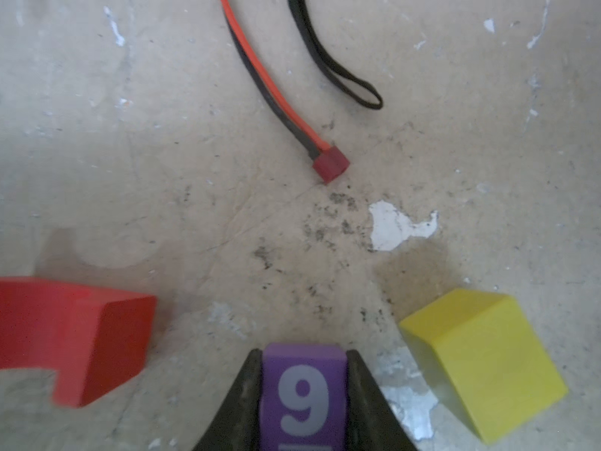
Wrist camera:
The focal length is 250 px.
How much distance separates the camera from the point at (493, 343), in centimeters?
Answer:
Around 7.6 centimetres.
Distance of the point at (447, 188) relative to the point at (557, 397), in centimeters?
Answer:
Around 7.5 centimetres, point to point.
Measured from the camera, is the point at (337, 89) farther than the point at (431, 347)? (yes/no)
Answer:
Yes.
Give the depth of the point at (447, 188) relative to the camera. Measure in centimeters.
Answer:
Depth: 11.4 centimetres.
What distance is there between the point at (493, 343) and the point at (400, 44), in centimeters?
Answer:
Straight line: 13.0 centimetres.
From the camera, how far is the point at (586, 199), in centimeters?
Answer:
11.1 centimetres.
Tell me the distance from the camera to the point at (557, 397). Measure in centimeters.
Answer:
Its depth is about 7.3 centimetres.
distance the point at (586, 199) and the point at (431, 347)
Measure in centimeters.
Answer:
Roughly 10.4 centimetres in a straight line.
